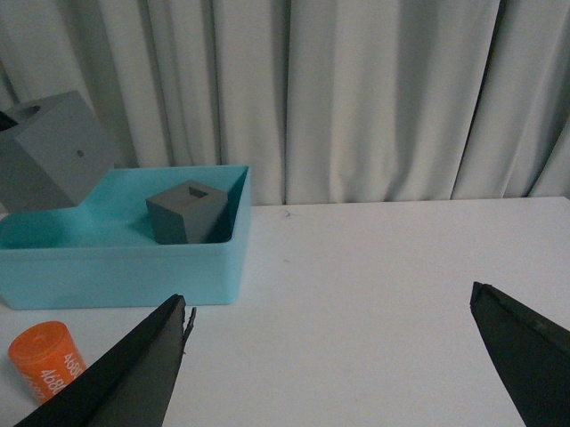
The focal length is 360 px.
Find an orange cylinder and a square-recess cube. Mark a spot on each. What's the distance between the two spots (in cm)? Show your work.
Orange cylinder: at (44, 353), depth ≈ 30.8 cm
Square-recess cube: at (187, 213), depth ≈ 50.1 cm
Offset in the image plane ≈ 14.5 cm
Depth offset = 50.1 − 30.8 = 19.3 cm
Total distance = √(offset in the image plane² + depth offset²) = √(14.5² + 19.3²) = 24.1 cm
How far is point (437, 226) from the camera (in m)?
0.616
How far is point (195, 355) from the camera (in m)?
0.399
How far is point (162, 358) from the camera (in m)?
0.084
